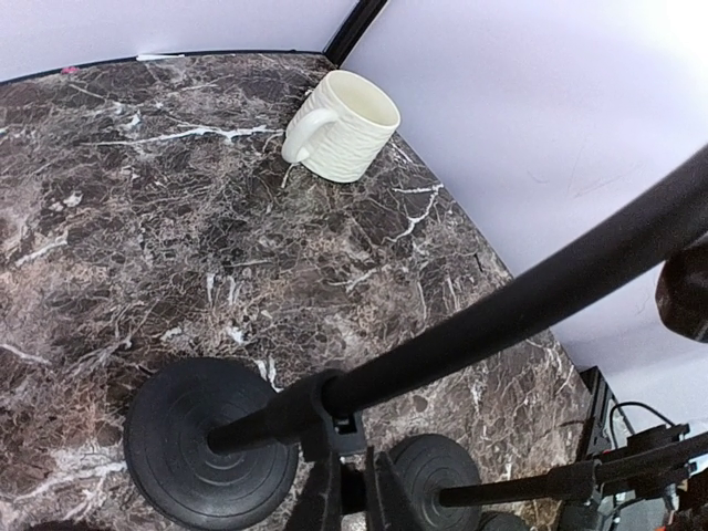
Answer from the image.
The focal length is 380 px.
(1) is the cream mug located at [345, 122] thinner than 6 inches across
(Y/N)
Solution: Y
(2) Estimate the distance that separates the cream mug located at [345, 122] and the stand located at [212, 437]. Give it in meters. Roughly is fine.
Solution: I get 0.29 meters.
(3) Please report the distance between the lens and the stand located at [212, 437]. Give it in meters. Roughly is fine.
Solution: It's roughly 0.18 meters from the lens.
